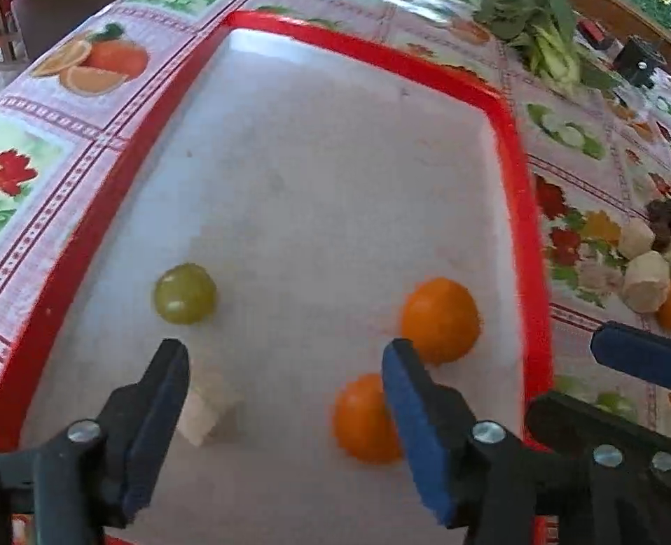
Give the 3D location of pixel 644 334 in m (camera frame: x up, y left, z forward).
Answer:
(-0.027, -0.121, 0.135)

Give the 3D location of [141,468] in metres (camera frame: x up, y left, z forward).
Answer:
(-0.040, 0.037, 0.072)

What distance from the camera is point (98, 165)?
0.19m

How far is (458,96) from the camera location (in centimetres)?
27.5

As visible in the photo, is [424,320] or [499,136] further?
[499,136]

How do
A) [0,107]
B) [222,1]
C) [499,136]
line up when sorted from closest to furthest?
[0,107], [499,136], [222,1]

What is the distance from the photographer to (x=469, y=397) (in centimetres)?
18.3

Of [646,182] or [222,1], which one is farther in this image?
[646,182]

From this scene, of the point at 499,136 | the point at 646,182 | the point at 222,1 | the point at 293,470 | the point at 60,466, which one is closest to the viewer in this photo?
the point at 60,466

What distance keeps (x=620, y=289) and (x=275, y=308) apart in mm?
233

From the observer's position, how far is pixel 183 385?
0.350 feet

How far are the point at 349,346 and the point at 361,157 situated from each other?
0.11 meters

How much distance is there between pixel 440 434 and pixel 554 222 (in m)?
0.23

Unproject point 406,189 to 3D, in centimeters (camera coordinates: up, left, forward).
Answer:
(4.5, -4.0, 23.4)

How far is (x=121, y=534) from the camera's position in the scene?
11.9cm

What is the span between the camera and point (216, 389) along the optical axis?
6.15 inches

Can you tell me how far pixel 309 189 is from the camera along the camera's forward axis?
0.22 metres

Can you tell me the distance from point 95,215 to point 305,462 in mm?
128

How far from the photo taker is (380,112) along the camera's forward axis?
0.26 m

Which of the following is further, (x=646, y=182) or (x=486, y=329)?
(x=646, y=182)

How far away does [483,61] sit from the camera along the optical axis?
346mm

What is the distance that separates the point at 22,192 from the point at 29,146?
0.03 metres

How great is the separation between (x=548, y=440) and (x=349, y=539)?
0.08m
